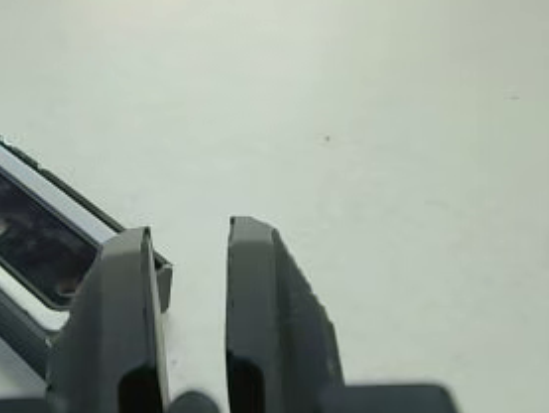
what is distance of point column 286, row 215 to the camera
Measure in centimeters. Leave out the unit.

25.1

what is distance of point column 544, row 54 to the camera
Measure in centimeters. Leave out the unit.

44.1

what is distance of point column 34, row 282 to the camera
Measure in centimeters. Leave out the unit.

16.8

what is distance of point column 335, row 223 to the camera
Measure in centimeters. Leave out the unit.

25.2

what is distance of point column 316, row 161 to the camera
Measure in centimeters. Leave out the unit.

28.6

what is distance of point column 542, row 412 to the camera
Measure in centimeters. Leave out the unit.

19.5

